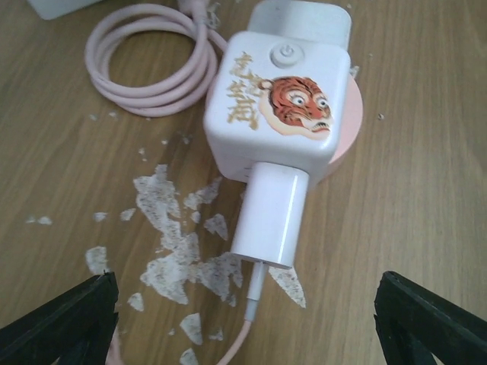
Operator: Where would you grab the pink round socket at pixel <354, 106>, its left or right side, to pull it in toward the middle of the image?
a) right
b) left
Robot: b
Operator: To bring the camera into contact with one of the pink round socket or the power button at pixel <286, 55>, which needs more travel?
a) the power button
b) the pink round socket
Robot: b
